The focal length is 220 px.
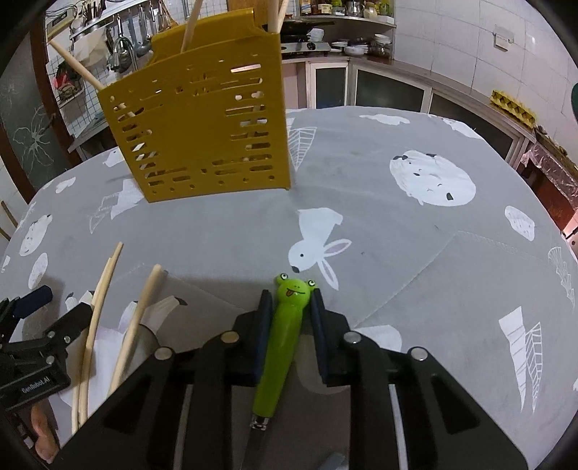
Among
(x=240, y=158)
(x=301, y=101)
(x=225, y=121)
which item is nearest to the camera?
(x=225, y=121)

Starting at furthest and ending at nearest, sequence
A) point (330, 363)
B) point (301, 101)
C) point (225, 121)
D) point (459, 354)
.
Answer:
point (301, 101) > point (225, 121) > point (459, 354) > point (330, 363)

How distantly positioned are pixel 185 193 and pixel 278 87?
12.7 centimetres

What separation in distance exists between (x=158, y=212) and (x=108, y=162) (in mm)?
228

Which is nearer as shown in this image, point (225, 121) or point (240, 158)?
point (225, 121)

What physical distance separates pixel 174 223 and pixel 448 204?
0.816ft

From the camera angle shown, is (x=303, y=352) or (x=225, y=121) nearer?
(x=303, y=352)

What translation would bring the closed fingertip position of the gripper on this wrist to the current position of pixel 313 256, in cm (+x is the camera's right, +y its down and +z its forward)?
(1.4, -2.4, 1.5)

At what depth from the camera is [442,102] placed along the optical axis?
72.3 centimetres

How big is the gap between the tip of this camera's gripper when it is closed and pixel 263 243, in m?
0.045

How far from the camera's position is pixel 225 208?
17.9 centimetres

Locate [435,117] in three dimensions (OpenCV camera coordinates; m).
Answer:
(0.270, -0.222, 0.301)

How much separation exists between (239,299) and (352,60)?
1.425 m

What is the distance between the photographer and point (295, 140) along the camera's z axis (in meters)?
0.236

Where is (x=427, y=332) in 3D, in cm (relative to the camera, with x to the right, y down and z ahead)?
(8.2, 5.7, 10.5)

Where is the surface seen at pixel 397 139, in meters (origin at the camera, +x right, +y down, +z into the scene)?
(0.136, -0.123, 0.238)

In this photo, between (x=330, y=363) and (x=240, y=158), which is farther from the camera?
(x=240, y=158)

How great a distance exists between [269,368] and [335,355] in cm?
4.3

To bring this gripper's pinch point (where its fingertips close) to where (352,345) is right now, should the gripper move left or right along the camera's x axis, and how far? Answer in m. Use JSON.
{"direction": "right", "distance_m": 0.021}

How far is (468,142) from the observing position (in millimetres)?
251

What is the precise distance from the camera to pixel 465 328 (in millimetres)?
101

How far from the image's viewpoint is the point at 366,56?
3.412ft

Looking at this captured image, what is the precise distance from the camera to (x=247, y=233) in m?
0.160

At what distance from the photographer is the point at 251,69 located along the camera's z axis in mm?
114

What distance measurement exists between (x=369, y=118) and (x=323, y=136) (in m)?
0.098

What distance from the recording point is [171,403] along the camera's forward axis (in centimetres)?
4.6

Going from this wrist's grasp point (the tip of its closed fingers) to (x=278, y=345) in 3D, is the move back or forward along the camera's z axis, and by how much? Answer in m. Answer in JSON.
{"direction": "back", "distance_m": 0.028}
